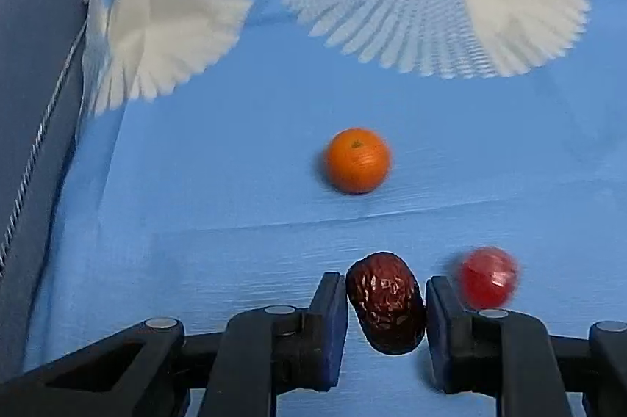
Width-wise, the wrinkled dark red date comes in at 2 cm.
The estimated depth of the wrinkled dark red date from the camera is 14 cm.
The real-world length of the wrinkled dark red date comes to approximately 3 cm.
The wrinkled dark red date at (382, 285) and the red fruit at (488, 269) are 14 cm apart.
